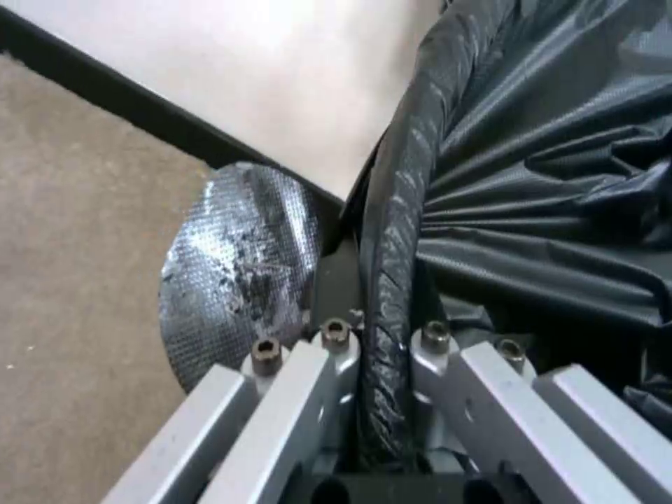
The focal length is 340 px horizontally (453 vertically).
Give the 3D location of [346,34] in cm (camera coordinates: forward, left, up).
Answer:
(44.2, -1.5, 21.5)

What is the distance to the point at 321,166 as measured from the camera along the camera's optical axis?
0.56 m

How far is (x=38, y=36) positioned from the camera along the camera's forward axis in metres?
0.45

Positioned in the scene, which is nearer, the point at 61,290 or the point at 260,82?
the point at 61,290

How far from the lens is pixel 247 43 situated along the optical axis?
0.45 meters

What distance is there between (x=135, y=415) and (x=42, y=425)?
7.6cm

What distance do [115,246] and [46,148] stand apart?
0.444 feet

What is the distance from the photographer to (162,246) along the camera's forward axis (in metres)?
0.45

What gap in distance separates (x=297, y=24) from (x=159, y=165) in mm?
254

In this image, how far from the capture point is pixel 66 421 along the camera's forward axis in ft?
1.08

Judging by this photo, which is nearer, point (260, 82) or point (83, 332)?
point (83, 332)

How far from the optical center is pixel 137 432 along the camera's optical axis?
0.35 m

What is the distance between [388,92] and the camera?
1.590 feet

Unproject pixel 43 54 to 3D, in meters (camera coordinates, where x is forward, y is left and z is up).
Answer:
(0.461, 0.397, 0.206)

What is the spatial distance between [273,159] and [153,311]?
0.25m

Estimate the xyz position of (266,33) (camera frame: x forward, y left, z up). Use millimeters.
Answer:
(446, 91, 217)

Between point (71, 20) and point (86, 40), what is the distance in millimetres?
21

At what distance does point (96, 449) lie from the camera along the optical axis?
0.33 m

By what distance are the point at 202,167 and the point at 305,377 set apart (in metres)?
0.52

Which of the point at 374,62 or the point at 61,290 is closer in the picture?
the point at 61,290

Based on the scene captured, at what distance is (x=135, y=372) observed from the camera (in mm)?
376
